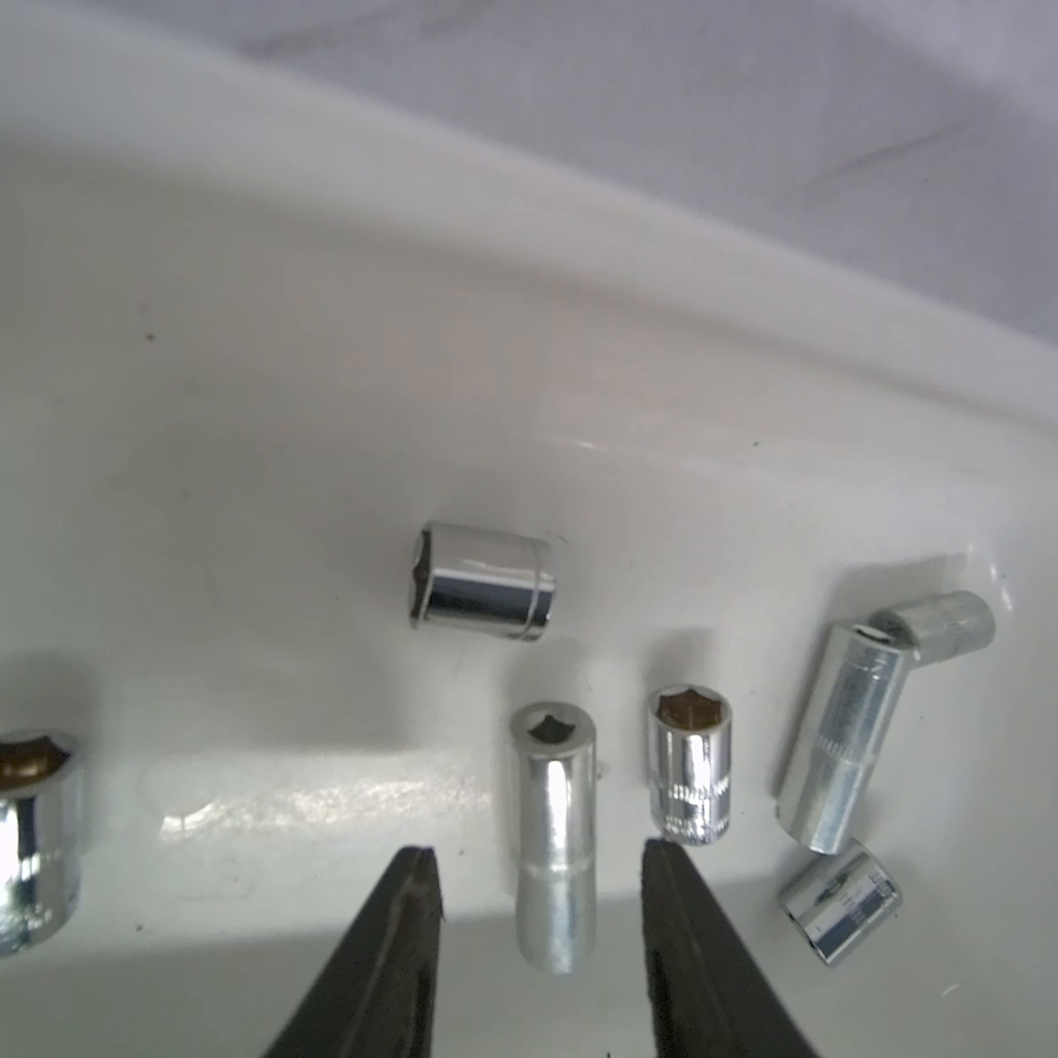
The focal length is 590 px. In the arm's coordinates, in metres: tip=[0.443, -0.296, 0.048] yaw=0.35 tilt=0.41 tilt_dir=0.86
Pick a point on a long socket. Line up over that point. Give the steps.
Long socket: at (554, 804)
Going straight down, the gripper lands at: (478, 780)
Gap right in the picture ≈ 0.013 m
Gap up in the picture ≈ -0.005 m
Picture right, in the arm's axes = (cos(yaw), sin(yaw)) = (cos(0.35), sin(0.35)) = (0.939, 0.343)
Picture up, in the arm's axes = (-sin(yaw), cos(yaw)) = (-0.343, 0.939)
Move = gap right · picture right + gap up · picture up = 0.013 · (0.939, 0.343) + (-0.005) · (-0.343, 0.939) = (0.014, 0.000) m
New position = tip + move = (0.443, -0.296) + (0.014, 0.000) = (0.457, -0.296) m
Length of the move = √(0.014² + 0.000²) = 0.014 m
Lined up before the move (within 0.02 m)? 0.014 < 0.02, so yes
